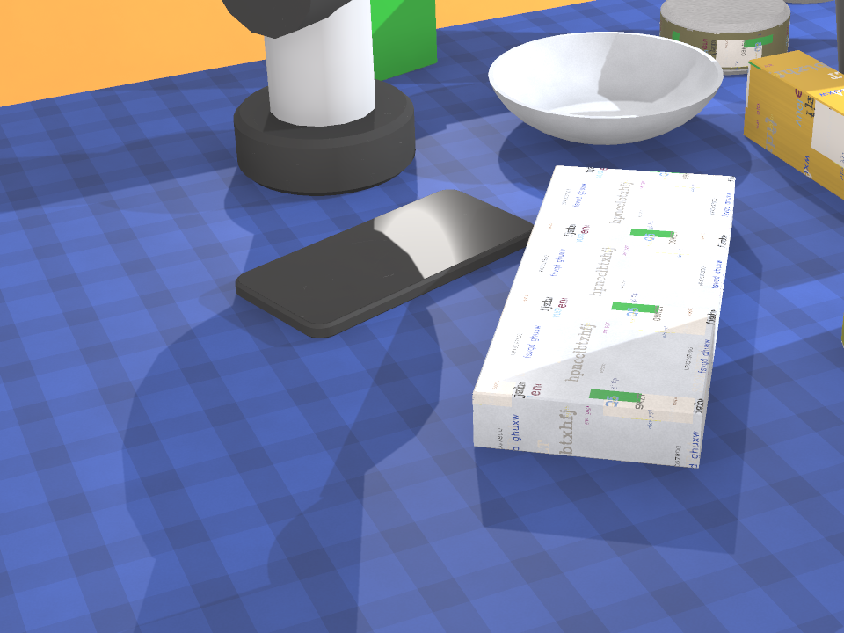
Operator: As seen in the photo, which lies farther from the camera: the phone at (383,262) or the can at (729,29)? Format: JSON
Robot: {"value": "can"}
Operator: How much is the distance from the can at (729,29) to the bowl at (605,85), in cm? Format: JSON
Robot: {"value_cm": 8.9}
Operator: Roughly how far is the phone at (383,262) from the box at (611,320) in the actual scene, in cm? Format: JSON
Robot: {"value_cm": 14.8}
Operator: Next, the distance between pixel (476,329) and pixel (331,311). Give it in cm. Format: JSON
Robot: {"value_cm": 7.2}
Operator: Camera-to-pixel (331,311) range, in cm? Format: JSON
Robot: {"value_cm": 80.2}
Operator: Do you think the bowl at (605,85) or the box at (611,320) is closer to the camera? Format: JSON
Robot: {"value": "box"}
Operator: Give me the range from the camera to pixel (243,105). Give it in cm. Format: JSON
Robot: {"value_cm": 96.5}
